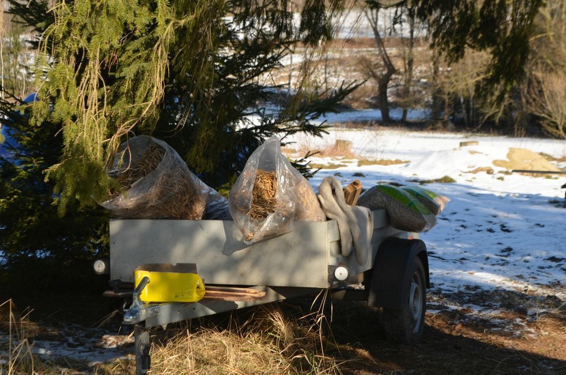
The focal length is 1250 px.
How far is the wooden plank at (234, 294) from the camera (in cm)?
718.0
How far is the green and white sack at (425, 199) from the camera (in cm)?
1014.1
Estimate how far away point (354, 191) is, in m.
8.453
